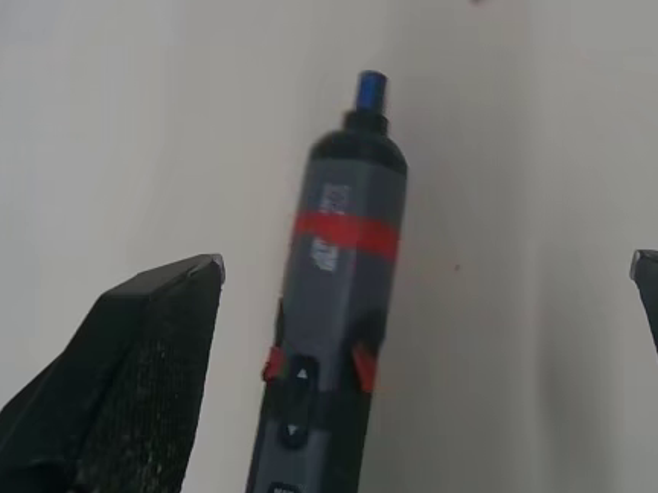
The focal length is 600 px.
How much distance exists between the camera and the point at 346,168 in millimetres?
181

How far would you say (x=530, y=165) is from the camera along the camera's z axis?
0.630 ft

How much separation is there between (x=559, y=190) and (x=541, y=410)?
0.225 feet

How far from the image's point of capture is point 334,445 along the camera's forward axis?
168 millimetres

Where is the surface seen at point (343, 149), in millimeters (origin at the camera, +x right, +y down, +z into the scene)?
(5, -30, 183)

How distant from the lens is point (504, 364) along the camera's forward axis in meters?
0.181

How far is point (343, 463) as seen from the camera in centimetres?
16.8

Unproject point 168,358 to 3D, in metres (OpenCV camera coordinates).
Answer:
(-0.021, 0.014, 0.081)

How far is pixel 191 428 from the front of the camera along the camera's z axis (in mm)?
91

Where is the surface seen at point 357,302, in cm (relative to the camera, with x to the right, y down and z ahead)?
(0.8, 1.6, 17.5)

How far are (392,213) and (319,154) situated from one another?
29 mm

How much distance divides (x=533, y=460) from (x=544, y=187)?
8.4 cm

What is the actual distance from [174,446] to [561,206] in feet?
0.477

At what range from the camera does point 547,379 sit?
0.175 meters

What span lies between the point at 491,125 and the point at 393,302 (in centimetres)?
6.8

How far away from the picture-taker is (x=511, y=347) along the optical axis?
7.15 inches

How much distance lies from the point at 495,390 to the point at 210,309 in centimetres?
11.1

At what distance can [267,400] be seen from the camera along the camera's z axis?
0.175 metres
